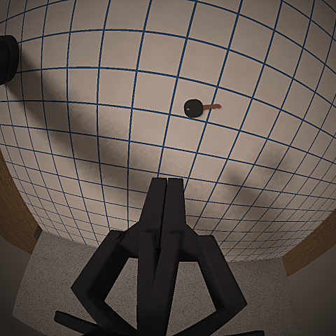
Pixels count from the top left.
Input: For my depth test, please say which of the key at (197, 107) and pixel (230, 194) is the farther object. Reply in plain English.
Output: Pixel (230, 194), it's more distant.
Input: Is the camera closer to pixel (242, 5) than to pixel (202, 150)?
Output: Yes
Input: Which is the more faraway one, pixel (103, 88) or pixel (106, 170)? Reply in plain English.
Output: Pixel (106, 170) sits farther back.
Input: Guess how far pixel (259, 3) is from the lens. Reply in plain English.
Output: The depth is 114 mm.
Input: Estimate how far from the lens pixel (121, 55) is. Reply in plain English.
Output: 174 mm from the camera.
